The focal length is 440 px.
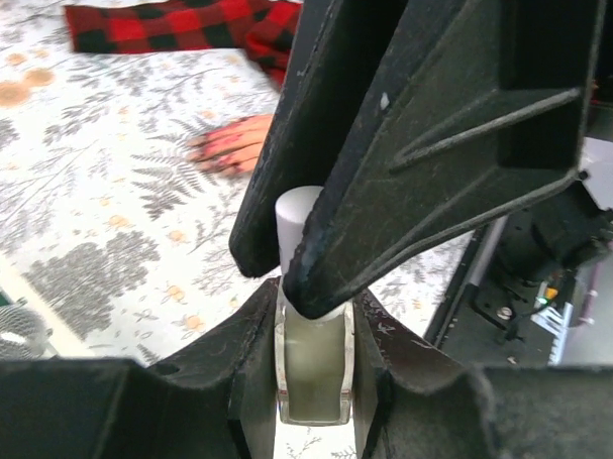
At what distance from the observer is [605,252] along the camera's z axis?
41.3 cm

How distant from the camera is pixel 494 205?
10.4 cm

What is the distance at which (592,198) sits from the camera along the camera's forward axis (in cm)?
41.2

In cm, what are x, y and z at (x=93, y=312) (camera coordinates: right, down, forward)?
(-18.8, 7.3, 38.6)

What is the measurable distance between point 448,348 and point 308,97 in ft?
1.373

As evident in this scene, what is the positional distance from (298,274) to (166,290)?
0.354 m

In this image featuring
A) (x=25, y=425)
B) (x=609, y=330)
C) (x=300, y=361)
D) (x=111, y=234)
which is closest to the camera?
(x=25, y=425)

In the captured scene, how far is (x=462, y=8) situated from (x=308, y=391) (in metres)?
0.090

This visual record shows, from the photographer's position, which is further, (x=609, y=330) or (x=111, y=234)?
(x=609, y=330)

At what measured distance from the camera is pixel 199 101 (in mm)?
552

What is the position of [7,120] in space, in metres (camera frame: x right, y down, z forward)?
(-0.316, -0.115, 0.467)

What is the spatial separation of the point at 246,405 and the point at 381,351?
0.089 feet

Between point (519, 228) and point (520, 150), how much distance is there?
486 mm

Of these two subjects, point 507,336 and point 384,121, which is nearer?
point 384,121

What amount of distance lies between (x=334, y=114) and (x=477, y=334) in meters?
0.436

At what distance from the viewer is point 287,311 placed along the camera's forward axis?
0.355 ft

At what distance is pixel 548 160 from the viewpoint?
4.19 inches

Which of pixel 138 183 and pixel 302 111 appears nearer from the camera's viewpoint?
pixel 302 111

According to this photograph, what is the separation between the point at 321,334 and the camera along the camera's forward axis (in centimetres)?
10.5

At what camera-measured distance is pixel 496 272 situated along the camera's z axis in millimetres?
517

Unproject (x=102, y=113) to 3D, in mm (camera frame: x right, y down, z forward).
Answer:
(-234, -133, 504)

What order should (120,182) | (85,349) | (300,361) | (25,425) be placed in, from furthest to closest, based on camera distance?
1. (120,182)
2. (85,349)
3. (300,361)
4. (25,425)

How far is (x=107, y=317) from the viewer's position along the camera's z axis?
387 mm
